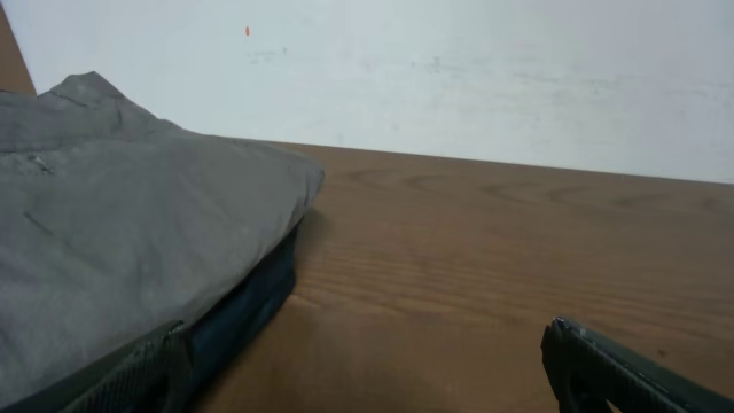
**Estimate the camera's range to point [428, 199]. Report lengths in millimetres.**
About 491 millimetres

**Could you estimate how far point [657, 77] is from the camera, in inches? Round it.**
About 21 inches

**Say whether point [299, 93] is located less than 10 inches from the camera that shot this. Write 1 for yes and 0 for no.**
0

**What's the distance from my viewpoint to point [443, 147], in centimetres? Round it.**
About 60 centimetres

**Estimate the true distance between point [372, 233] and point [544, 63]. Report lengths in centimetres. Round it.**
About 36 centimetres

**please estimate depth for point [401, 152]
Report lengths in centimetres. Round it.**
About 61 centimetres

